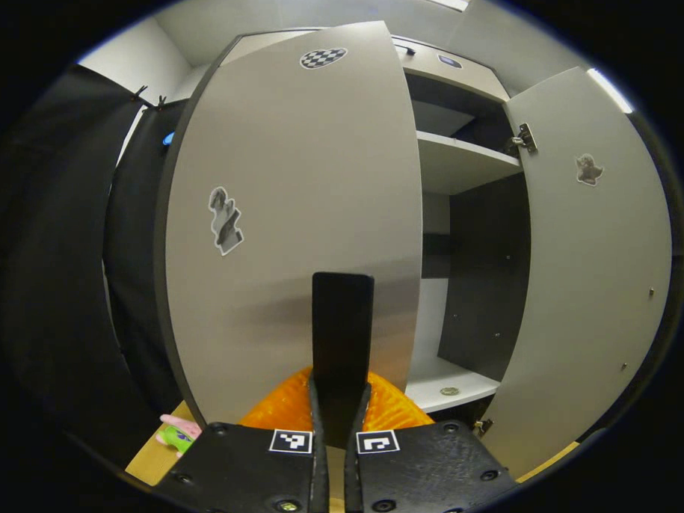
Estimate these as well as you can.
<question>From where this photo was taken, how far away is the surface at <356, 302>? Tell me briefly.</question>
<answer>About 13.2 cm.</answer>
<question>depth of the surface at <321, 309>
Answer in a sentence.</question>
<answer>The depth is 13.4 cm.</answer>
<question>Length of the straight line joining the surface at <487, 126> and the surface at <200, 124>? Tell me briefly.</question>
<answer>Somewhere around 44.5 cm.</answer>
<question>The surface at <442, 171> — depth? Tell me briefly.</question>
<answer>Approximately 34.3 cm.</answer>
